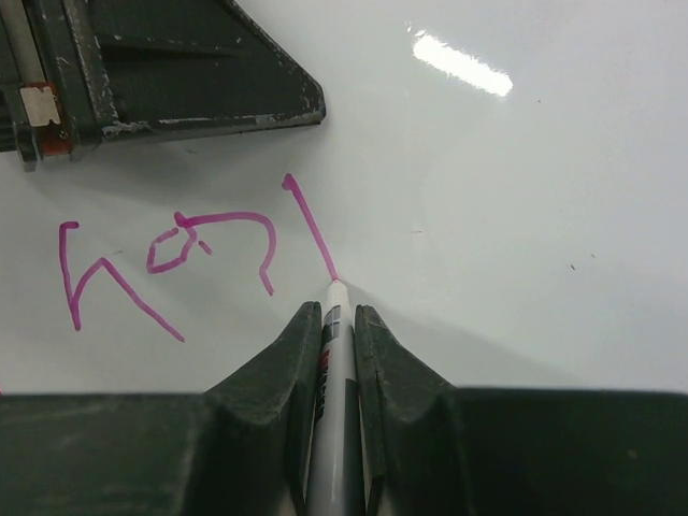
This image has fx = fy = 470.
Tell me if the point at (358, 479) is nearer to the camera than 10 centimetres.
Yes.
Measure how far the point at (655, 63) and the point at (648, 87) are from each other.
0.8 centimetres.
Length of the straight line joining the point at (227, 160) and the point at (416, 29)?
8.5 centimetres.
What distance separates the point at (416, 29) from the camera?
16.7 centimetres.
depth from camera for the point at (648, 87)
16.7 centimetres.
Estimate the camera's range to the point at (353, 69).
17.1 centimetres.
